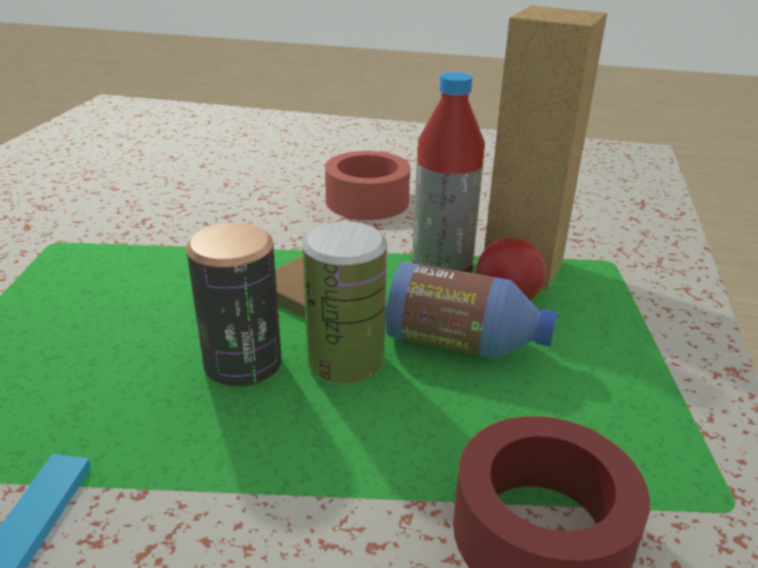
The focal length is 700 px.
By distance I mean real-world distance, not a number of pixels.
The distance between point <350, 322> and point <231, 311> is 9 cm.
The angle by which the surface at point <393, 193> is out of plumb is 0 deg.
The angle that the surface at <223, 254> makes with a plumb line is 88 deg.
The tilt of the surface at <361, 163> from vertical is 0 deg.
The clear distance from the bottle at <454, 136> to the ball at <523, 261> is 2 cm.
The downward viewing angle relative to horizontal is 32 deg.
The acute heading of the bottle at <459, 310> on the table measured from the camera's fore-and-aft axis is 72 deg.
